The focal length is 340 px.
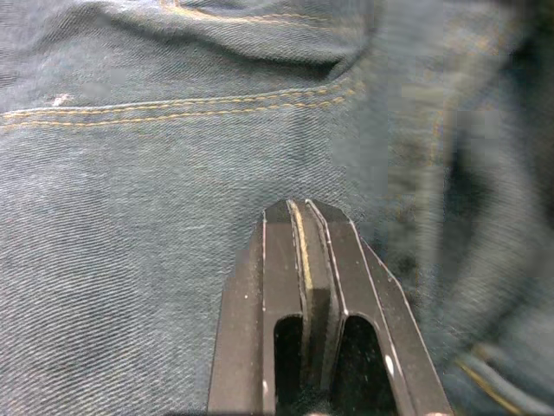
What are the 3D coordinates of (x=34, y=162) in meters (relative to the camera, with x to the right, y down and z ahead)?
(-0.085, -0.016, 0.119)

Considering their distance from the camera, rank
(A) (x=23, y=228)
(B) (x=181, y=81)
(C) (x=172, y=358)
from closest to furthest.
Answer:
(C) (x=172, y=358)
(A) (x=23, y=228)
(B) (x=181, y=81)

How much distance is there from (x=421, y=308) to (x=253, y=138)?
73 mm

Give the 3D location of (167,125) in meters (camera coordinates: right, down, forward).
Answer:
(-0.040, -0.030, 0.125)

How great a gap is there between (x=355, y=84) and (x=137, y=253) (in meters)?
0.091

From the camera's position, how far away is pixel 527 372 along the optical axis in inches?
2.66

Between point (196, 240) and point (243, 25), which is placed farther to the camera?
point (243, 25)

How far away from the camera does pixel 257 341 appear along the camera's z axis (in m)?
0.054

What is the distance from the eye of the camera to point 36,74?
14.5 centimetres

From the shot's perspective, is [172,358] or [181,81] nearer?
[172,358]

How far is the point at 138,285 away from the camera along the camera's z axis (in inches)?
3.65

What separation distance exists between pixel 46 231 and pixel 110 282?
0.098 feet

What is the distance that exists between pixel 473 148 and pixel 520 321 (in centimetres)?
4.2

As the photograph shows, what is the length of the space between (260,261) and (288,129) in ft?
0.205

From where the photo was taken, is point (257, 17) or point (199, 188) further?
point (257, 17)

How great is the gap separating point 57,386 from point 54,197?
60 millimetres

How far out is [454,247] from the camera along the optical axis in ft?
0.265

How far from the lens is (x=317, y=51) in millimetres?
128

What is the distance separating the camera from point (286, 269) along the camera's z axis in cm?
6.3

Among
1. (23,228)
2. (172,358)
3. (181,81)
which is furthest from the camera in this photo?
(181,81)

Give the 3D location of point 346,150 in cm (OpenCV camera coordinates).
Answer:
(2.2, -1.8, 11.0)

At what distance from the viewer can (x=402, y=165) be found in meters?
0.095

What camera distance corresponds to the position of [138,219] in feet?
0.343
